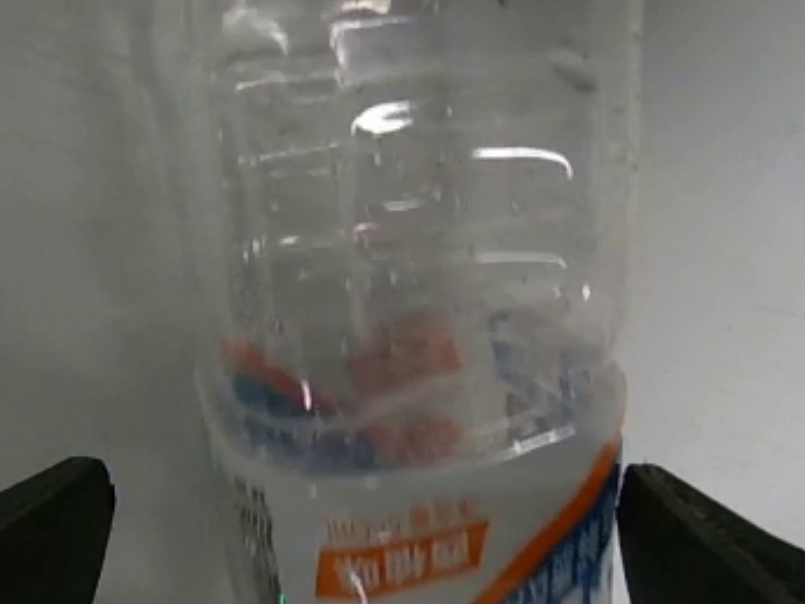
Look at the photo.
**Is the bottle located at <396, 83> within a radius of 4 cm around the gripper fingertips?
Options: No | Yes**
No

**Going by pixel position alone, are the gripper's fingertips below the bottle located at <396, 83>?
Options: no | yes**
yes

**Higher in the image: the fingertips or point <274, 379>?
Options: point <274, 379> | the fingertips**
point <274, 379>

